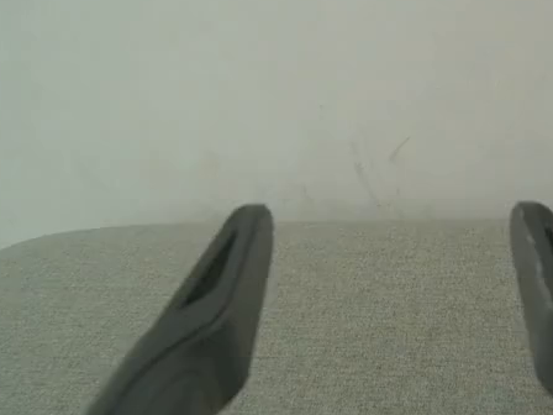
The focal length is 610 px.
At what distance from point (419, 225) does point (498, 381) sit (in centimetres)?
14.2

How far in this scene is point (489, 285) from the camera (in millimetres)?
307

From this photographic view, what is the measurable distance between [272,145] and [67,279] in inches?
6.79

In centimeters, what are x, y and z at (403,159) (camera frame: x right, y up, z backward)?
(9.9, 3.7, -47.4)

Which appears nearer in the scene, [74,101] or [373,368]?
[373,368]

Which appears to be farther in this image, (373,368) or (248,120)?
(248,120)

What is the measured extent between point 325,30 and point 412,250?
178mm

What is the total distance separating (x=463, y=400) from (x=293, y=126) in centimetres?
28.6

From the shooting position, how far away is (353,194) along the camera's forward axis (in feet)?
1.66

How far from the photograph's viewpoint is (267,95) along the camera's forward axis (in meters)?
0.48

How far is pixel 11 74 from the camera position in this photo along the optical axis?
1.790 ft

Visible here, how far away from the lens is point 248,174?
0.53 meters

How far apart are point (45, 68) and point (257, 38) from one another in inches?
7.32

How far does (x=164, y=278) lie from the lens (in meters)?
0.41

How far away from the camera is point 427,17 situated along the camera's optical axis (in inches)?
15.93

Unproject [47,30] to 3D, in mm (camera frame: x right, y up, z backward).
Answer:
(-176, 140, -510)

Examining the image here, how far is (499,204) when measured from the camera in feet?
1.54

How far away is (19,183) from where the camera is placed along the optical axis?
0.61 meters

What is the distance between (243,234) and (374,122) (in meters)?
0.38

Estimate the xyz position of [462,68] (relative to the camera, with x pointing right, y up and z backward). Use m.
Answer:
(0.132, 0.099, -0.417)
